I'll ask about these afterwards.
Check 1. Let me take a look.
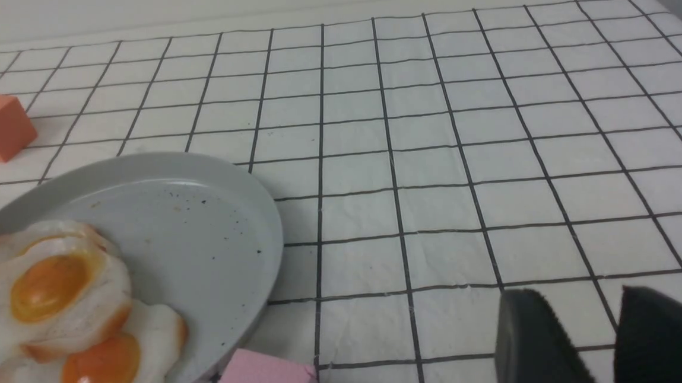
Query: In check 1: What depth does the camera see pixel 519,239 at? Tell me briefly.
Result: Close to 29.4 cm.
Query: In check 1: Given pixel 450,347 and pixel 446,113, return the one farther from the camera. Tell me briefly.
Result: That's pixel 446,113.
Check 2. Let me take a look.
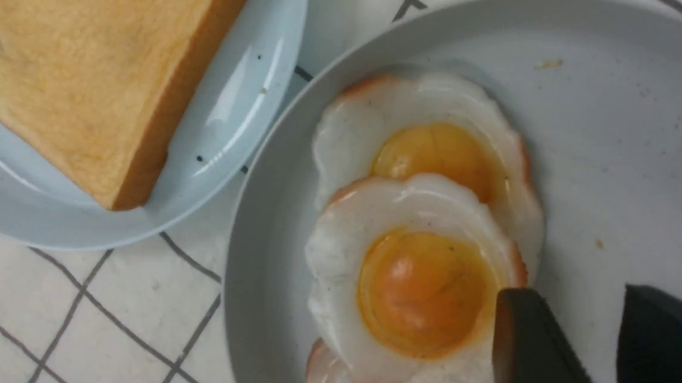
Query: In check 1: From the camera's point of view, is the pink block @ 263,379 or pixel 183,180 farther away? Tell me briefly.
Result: Pixel 183,180 sits farther back.
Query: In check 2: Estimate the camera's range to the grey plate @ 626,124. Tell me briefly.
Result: The depth is 15.6 cm.
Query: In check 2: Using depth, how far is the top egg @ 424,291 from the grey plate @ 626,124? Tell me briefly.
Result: 7.7 cm
